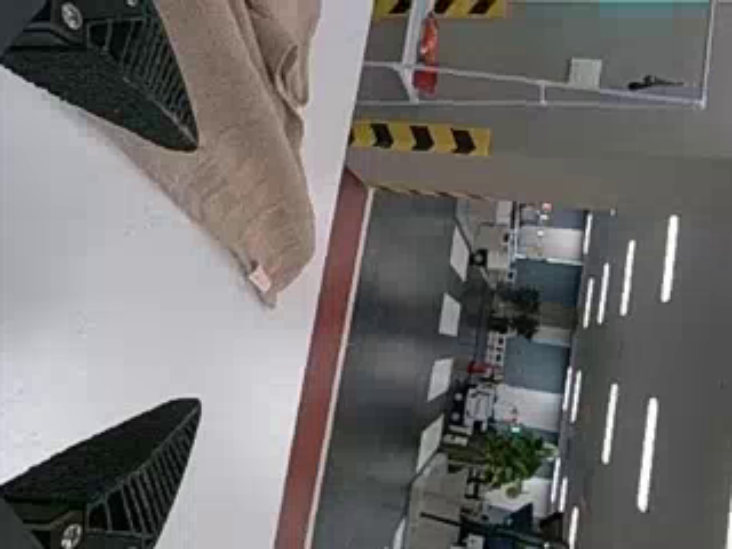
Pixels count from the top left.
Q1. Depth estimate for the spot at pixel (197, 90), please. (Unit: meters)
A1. About 0.313m

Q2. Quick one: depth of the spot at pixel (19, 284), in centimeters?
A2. About 25.6cm

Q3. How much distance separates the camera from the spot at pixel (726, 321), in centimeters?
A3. About 398.3cm

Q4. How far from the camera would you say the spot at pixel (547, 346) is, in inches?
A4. About 474.7in

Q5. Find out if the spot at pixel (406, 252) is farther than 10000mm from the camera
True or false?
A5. False

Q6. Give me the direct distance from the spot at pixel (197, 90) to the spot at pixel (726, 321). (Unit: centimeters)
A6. About 486.0cm

